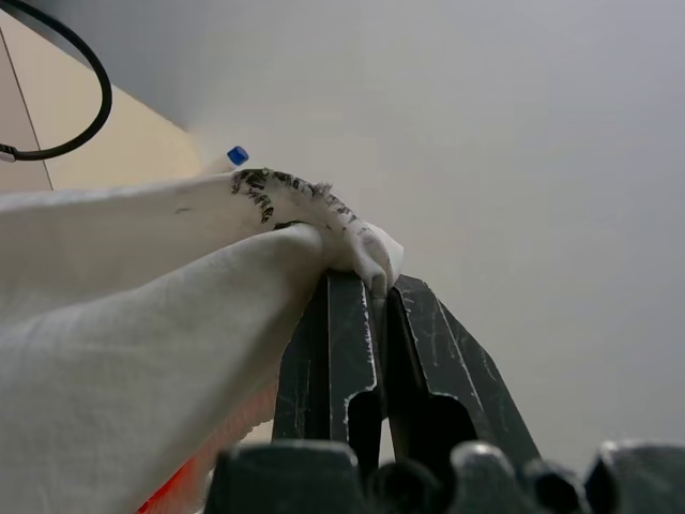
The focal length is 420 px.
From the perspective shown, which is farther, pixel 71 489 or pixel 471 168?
pixel 471 168

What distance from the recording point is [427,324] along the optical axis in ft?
0.226

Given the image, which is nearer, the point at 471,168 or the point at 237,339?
the point at 237,339

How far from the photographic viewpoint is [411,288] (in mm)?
77

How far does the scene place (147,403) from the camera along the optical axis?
3.11 inches

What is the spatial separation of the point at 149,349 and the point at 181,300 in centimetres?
1.1

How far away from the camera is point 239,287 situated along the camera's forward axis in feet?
0.272

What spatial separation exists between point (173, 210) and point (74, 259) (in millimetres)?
27

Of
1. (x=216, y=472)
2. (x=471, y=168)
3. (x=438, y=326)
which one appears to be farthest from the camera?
(x=471, y=168)

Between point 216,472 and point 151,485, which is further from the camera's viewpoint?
point 151,485

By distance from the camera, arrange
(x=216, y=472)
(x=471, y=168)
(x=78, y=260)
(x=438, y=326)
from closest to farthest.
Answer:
(x=216, y=472), (x=438, y=326), (x=78, y=260), (x=471, y=168)

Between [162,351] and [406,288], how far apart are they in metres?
0.048

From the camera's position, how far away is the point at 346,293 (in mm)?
73

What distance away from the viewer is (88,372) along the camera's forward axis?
0.261 ft

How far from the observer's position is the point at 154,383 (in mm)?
80

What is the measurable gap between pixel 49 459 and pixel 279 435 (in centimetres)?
4.9

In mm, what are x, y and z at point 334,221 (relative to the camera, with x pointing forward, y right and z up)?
(79, -1, 6)

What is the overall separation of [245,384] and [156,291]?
0.085 ft

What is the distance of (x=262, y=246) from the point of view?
8.3cm

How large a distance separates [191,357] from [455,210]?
1.995ft

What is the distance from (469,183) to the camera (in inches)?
25.31

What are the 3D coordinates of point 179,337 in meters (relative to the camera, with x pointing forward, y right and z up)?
(0.081, -0.031, -0.016)

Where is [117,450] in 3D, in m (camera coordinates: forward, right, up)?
(0.077, -0.041, -0.036)
